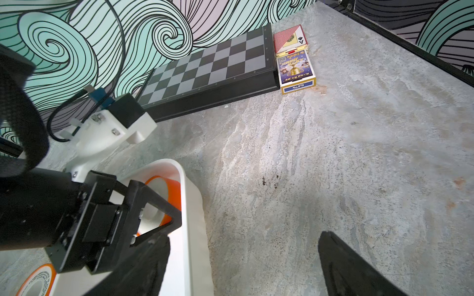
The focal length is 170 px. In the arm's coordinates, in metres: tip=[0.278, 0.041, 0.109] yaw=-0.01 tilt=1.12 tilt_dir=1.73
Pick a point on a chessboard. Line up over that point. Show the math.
Chessboard: at (229, 72)
Where the gripper would land: (275, 257)
Gap right in the picture ≈ -0.054 m
Gap up in the picture ≈ 0.296 m
Picture right, in the arm's axes = (cos(yaw), sin(yaw)) = (cos(-0.01), sin(-0.01)) = (1.000, -0.010)
Picture up, in the arm's axes = (-sin(yaw), cos(yaw)) = (0.010, 1.000)
Move = gap right × picture right + gap up × picture up = -0.054 × (1.000, -0.010) + 0.296 × (0.010, 1.000) = (-0.051, 0.297) m
Target = tip + move = (0.278, 0.041) + (-0.051, 0.297) = (0.227, 0.338) m
Distance to move = √((-0.051)² + 0.297²) = 0.301 m
Already lined up (within 0.02 m)? 0.301 ≥ 0.02, so no
